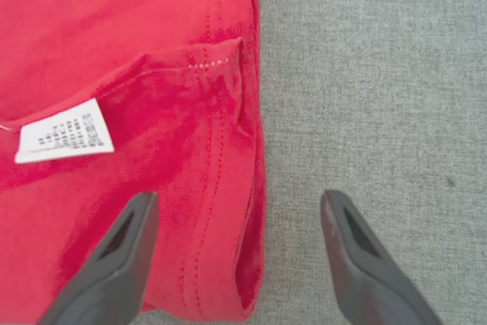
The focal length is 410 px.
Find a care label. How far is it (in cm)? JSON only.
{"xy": [66, 135], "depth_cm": 13.3}
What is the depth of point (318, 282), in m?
0.14
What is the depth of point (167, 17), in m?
0.17
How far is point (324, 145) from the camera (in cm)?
15.3
